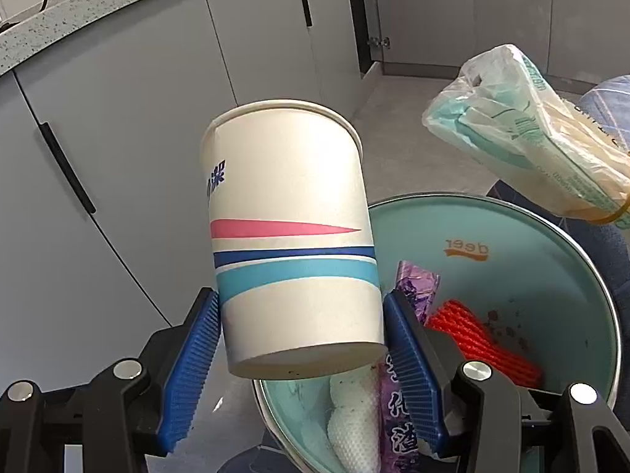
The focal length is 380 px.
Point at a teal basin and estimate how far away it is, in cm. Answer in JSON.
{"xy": [533, 230], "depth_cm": 22.9}
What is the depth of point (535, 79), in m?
0.132
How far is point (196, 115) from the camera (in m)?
0.659
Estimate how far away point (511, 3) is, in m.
1.323
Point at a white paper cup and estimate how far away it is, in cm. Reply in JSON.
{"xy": [289, 230], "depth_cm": 11.0}
